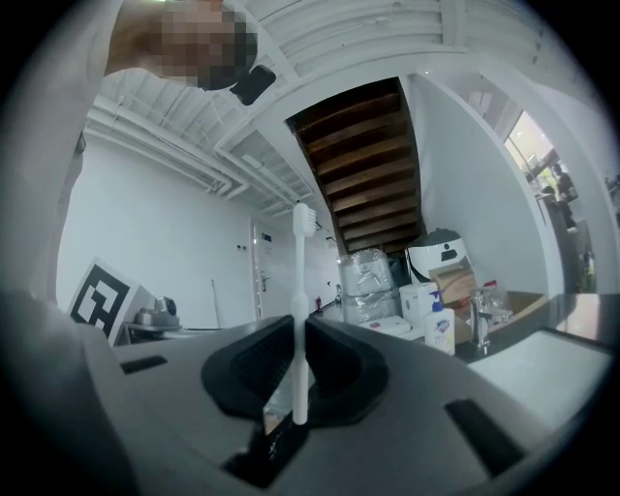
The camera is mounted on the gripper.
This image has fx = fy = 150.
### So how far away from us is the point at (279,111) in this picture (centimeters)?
105.7 centimeters.

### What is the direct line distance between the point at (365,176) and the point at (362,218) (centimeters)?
59.8 centimeters.

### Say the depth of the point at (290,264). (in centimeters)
307.3 centimeters.

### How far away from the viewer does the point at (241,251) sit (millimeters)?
2080 millimeters.

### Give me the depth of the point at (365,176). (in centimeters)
159.3 centimeters.

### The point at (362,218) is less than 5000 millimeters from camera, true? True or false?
True.

